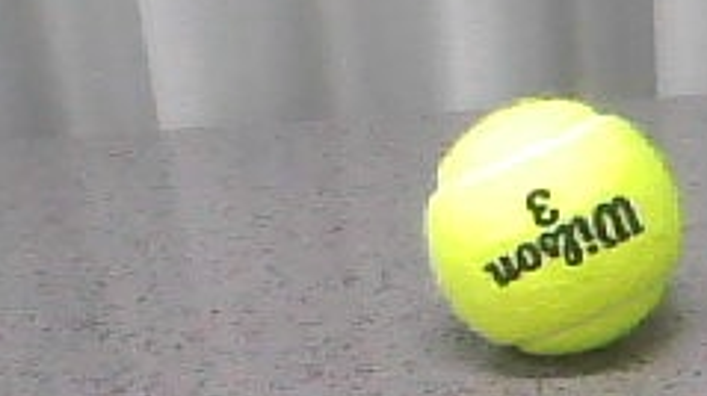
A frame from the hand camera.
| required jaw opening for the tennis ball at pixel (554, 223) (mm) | 65 |
